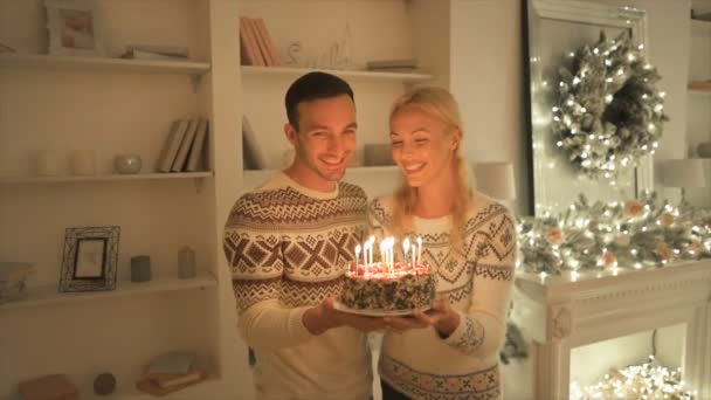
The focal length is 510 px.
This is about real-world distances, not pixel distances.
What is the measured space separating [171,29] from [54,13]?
502 mm

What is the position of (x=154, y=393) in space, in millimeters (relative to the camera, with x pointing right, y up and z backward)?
(-904, -872, -2305)

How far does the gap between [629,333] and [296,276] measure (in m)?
2.43

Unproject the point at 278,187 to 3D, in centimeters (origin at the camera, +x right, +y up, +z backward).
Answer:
(-20, 3, -134)

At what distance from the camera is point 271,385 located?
4.51 feet

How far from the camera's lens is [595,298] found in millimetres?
2748

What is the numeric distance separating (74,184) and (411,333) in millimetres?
1772

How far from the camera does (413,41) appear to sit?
10.3 feet

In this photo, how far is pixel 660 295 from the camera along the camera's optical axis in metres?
2.99

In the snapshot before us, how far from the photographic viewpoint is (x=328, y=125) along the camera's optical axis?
1324 millimetres

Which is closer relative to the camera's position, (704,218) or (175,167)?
(175,167)

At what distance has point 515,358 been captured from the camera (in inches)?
110

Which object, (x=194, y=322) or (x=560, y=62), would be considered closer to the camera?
(x=194, y=322)

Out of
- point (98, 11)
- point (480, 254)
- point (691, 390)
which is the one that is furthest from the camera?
point (691, 390)

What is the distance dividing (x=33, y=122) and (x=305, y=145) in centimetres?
159

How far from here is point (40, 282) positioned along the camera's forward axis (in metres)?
2.31

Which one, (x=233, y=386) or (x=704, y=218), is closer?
(x=233, y=386)

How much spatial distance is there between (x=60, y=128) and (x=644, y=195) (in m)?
3.33

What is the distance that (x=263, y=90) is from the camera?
274 cm

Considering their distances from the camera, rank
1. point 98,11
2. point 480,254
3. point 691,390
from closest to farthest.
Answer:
point 480,254, point 98,11, point 691,390

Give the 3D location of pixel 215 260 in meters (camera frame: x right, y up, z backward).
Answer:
(-0.64, -0.28, -2.36)

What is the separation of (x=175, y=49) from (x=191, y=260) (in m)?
0.98

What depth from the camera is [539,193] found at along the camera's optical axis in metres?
3.13
